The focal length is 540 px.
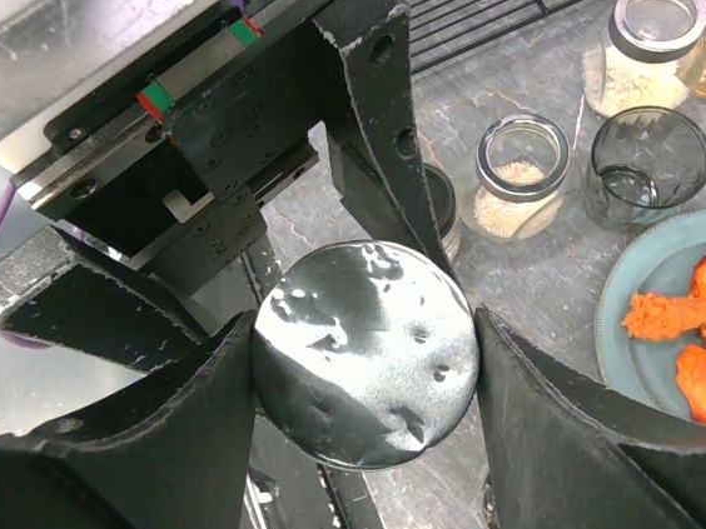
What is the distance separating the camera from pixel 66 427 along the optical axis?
7.4 centimetres

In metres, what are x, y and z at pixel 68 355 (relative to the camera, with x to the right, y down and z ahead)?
(-0.284, 0.091, 0.551)

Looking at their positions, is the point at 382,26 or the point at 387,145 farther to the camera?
the point at 387,145

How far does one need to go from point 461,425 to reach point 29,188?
402 mm

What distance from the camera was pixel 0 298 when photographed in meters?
0.108

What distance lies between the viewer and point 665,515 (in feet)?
0.175

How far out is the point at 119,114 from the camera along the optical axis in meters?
0.122

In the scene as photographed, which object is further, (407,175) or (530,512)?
(407,175)

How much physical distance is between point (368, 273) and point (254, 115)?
0.159 feet

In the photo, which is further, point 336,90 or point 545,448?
point 336,90

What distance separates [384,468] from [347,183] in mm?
96

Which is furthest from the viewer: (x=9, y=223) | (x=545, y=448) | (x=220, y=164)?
(x=9, y=223)

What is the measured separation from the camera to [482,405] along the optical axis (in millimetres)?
128

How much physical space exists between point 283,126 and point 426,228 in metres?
0.054

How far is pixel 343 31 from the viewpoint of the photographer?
0.390 ft

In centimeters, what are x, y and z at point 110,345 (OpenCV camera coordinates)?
(-5.8, 2.0, 13.2)

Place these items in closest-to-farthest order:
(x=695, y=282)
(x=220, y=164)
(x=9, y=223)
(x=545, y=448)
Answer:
(x=545, y=448) < (x=220, y=164) < (x=695, y=282) < (x=9, y=223)

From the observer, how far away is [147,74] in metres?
0.117

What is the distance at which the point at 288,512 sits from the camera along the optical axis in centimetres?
46.3

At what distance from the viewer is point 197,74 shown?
12.0 centimetres

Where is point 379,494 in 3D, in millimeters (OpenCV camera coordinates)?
(23, 193, 454)

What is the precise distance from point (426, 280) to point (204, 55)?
72mm

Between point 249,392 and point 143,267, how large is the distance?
54 mm
